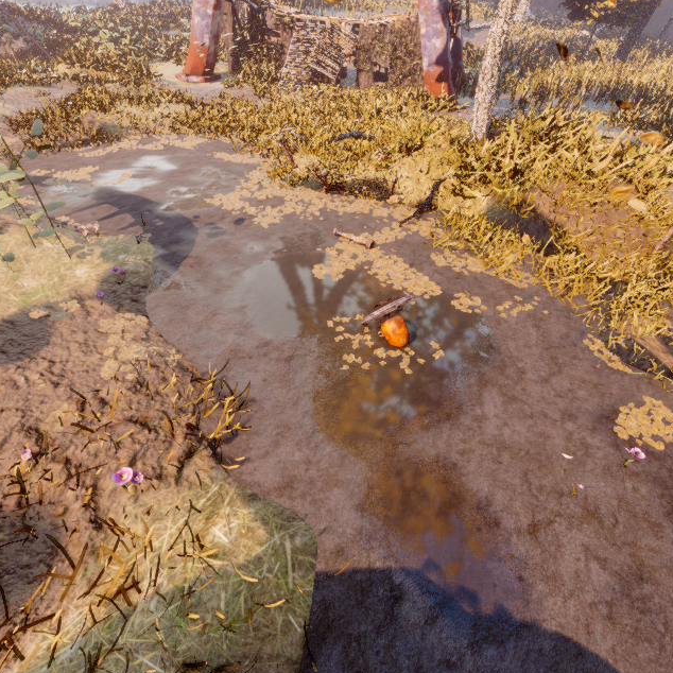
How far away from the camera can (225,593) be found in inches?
122

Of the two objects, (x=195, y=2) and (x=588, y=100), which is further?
(x=588, y=100)

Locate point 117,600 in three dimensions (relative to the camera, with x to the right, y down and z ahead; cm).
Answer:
(-189, 228, 292)

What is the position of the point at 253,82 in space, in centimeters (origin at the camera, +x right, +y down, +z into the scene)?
(-466, -1423, 1905)

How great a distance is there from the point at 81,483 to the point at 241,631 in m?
2.45

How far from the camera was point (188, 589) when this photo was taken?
3.04 meters

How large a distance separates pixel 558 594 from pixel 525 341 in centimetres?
400

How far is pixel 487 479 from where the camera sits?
4382mm

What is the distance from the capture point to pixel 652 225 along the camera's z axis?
28.0 feet

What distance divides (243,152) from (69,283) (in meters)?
9.11

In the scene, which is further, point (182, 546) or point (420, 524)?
point (420, 524)

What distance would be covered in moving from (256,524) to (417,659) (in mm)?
1950

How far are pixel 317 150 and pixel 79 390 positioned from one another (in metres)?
10.6

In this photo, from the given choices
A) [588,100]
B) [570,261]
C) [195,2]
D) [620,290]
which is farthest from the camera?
[588,100]

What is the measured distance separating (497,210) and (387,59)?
1597 cm

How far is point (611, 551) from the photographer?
152 inches

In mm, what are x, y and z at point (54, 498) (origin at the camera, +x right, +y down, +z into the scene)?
(-3173, 1823, 3812)

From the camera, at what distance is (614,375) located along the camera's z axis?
230 inches

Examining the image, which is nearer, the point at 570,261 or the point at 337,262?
the point at 337,262

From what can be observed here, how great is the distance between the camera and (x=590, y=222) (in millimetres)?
8636

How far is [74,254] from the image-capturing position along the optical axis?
23.7ft

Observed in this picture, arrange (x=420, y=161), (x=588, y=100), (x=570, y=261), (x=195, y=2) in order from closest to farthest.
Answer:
(x=570, y=261), (x=420, y=161), (x=195, y=2), (x=588, y=100)

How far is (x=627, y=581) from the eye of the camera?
12.0ft
